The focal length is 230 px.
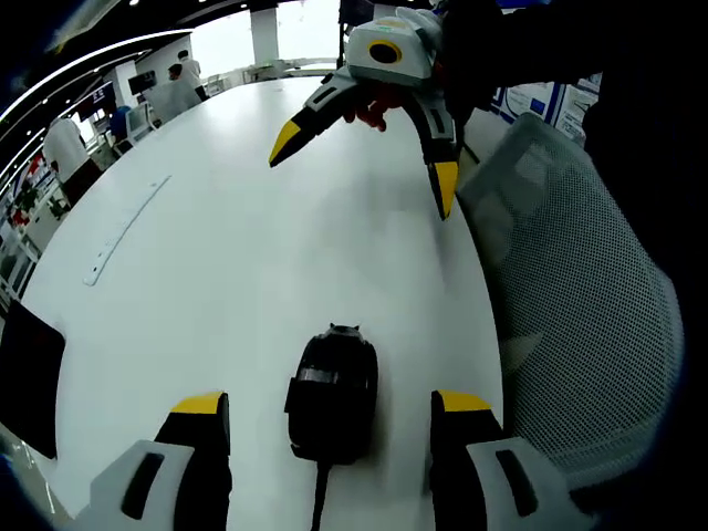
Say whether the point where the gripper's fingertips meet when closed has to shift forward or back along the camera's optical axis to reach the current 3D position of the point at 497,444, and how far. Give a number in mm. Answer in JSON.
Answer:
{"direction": "back", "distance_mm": 64}

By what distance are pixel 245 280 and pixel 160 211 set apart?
0.26 m

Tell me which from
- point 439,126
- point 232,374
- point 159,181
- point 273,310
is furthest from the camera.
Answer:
point 159,181

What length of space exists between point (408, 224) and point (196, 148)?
568 mm

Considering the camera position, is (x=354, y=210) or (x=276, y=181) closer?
(x=354, y=210)

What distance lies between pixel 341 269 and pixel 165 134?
39.44 inches

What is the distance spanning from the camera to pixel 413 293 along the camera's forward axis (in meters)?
0.24

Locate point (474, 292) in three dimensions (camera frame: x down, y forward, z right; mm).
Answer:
(14, 238, 150)

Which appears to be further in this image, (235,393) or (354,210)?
(354,210)

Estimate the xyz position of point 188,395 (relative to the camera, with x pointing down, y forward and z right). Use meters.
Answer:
(0.109, 0.168, -0.145)

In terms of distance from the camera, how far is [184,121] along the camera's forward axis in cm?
69.0

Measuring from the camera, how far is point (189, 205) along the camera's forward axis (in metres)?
0.32

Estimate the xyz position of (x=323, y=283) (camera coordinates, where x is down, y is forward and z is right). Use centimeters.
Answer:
(0.3, 24.0, -1.9)

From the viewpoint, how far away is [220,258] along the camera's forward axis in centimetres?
25.6

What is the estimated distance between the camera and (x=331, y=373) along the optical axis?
11.0 cm

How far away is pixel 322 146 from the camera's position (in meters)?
0.42

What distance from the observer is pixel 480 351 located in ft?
0.66

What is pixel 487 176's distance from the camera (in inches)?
11.36

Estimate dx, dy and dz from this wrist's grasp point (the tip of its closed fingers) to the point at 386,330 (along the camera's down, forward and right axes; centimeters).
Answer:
(-1.2, 9.8, 3.8)

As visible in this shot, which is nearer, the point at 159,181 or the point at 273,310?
the point at 273,310

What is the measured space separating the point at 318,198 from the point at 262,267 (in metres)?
0.13

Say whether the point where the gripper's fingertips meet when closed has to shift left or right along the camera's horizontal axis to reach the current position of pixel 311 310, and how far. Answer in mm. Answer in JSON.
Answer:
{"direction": "left", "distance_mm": 33}

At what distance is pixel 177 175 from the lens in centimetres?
38.5

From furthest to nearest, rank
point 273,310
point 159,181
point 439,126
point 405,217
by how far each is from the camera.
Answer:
point 159,181 → point 405,217 → point 273,310 → point 439,126

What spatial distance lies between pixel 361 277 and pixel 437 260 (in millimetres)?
96

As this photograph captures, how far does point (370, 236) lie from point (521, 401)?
257 mm

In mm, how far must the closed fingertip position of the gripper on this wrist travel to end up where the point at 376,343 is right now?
95
